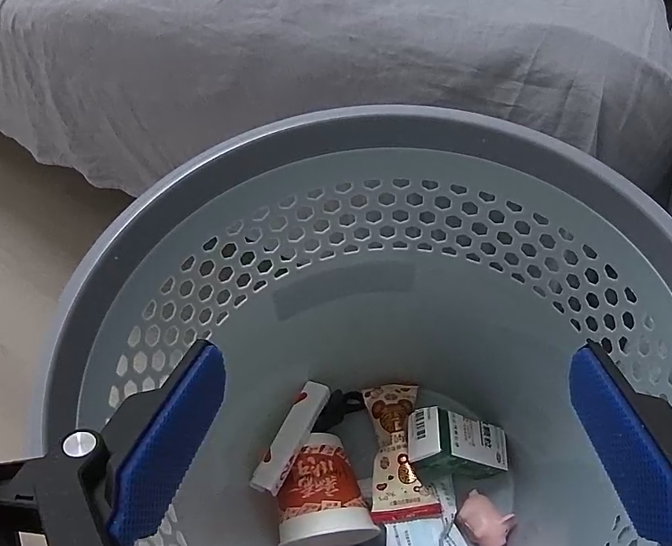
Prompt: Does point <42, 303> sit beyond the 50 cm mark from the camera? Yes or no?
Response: yes

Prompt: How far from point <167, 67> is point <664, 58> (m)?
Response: Best guess: 0.400 m.

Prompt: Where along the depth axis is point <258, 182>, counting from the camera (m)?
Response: About 0.220 m.

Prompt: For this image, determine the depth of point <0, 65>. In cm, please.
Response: Roughly 53.2 cm.

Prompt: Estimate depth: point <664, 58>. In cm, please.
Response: 26.0 cm.

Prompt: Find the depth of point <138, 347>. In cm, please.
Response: Its depth is about 20.2 cm.

